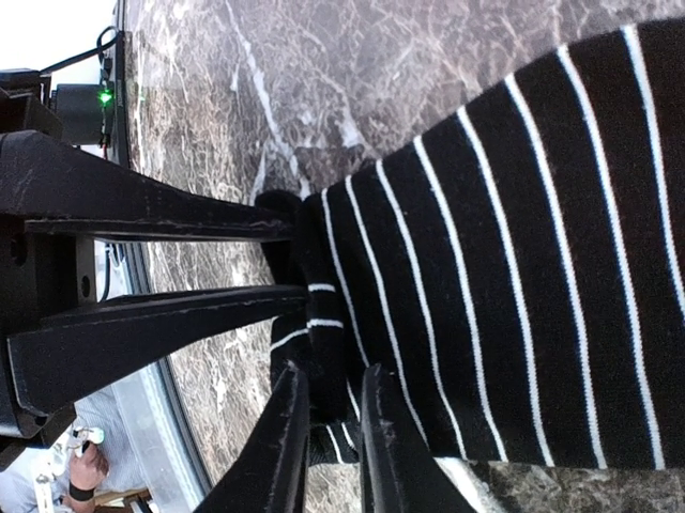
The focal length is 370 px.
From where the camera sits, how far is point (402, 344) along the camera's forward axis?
86mm

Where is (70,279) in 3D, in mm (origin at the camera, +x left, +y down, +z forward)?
(80, 7, 93)

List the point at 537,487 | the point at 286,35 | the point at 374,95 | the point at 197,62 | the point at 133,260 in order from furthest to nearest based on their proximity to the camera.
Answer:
1. the point at 133,260
2. the point at 197,62
3. the point at 286,35
4. the point at 374,95
5. the point at 537,487

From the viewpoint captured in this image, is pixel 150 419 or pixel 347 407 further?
pixel 150 419

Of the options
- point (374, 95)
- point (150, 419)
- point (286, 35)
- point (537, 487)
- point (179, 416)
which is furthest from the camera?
point (150, 419)

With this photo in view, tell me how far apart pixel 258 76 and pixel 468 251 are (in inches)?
3.91

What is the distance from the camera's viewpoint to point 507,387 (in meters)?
0.066

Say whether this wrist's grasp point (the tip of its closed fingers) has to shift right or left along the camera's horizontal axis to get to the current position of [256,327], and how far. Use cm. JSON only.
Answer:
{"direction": "left", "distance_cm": 3.1}

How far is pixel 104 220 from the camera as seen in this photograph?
67 millimetres

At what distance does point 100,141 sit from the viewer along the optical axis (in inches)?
11.63

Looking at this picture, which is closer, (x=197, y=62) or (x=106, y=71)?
(x=197, y=62)

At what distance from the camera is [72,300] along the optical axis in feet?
0.305

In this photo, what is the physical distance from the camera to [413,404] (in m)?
0.085

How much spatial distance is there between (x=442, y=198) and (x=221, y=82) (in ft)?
0.391

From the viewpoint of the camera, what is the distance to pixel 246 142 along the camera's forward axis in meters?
0.132

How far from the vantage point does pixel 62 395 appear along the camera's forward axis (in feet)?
0.193

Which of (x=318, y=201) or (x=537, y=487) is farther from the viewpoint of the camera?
(x=318, y=201)

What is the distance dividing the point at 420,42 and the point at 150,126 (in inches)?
8.45

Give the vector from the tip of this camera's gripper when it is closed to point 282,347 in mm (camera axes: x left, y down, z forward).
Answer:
(16, -3, 26)

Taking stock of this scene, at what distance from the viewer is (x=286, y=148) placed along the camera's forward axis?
0.378ft

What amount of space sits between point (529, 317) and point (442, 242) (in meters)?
0.024

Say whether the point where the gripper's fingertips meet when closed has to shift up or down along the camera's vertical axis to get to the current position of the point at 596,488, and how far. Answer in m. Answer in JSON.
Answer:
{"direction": "down", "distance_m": 0.020}

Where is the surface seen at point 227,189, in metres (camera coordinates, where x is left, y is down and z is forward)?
(0.043, -0.028, 0.147)

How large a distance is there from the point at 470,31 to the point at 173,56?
19.0 centimetres

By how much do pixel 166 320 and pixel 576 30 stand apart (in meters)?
0.102

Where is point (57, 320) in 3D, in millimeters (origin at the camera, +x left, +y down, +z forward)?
(58, 13, 62)

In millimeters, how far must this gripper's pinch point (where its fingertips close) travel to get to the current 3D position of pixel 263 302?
27
